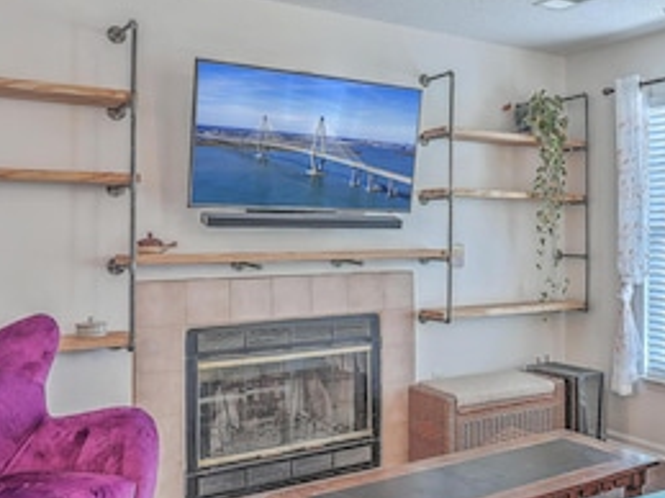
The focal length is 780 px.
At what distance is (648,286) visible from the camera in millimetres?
4284

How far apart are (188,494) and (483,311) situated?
1.79 metres

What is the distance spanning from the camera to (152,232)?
12.6 ft

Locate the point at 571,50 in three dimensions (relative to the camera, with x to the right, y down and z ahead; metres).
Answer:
(1.51, -1.26, 4.72)

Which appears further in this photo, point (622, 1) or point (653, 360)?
point (653, 360)

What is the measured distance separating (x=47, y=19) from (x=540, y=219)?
2.84m

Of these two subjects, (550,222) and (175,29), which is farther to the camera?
(550,222)

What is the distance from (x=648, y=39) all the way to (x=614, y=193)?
911 mm

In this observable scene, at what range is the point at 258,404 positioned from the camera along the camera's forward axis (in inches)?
160

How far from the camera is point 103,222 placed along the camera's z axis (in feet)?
12.2

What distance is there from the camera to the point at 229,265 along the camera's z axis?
13.0 ft

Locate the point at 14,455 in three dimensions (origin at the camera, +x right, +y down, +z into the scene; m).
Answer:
(-1.07, 0.72, 3.00)

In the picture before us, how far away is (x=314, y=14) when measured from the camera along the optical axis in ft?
13.5

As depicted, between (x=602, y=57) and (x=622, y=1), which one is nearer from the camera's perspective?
(x=622, y=1)

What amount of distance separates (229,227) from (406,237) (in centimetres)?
103

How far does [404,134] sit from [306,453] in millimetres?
1717

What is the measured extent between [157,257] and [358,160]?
1.05 metres

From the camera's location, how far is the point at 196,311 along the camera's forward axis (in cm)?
387

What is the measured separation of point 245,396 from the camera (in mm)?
4018

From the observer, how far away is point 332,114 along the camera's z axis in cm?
387

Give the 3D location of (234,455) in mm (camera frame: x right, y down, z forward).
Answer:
(-439, 1001, 3976)
